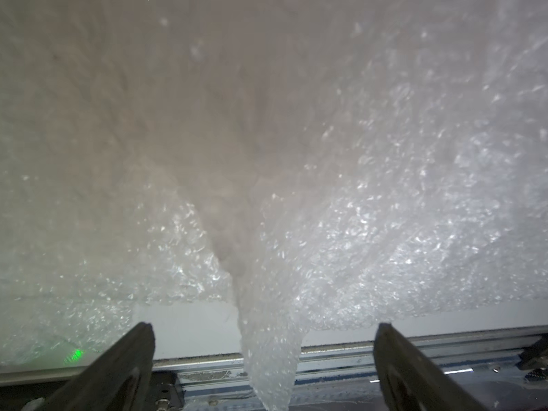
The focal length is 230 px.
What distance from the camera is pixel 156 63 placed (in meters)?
0.081

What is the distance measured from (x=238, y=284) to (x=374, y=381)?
0.822 ft

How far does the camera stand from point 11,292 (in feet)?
0.424

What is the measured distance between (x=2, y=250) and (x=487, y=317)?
1.248 ft

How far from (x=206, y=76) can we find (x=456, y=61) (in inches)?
3.98

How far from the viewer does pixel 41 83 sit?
7.8 cm

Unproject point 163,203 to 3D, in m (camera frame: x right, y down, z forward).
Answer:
(-0.055, -0.001, 0.113)

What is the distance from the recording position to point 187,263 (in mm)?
138

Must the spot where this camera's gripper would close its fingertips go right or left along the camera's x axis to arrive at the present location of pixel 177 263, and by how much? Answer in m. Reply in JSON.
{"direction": "left", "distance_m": 0.055}

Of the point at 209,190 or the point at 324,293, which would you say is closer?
the point at 209,190

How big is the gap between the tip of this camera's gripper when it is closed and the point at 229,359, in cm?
15.2

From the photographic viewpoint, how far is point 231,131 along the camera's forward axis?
0.098 meters

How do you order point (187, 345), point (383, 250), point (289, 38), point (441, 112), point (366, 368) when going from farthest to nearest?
point (366, 368), point (187, 345), point (383, 250), point (441, 112), point (289, 38)

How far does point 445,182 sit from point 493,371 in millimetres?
353

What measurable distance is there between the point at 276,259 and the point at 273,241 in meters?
0.015

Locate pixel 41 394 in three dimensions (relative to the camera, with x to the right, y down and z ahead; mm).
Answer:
(-199, 151, 188)

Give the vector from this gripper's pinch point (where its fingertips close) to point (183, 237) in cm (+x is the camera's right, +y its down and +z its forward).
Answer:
(-4.7, -3.3, 3.1)

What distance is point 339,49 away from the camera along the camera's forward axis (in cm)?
8.8

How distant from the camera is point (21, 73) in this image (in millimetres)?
76

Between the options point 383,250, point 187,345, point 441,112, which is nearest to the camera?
point 441,112

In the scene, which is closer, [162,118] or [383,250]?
[162,118]

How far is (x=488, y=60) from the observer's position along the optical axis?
98 mm

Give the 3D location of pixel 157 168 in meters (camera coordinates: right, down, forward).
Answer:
(-0.053, -0.016, 0.102)

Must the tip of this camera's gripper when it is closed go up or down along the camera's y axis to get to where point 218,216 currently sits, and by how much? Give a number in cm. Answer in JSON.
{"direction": "up", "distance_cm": 4.4}

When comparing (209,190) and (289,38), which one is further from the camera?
(209,190)

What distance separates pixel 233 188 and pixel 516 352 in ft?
1.352

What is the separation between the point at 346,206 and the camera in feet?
0.429
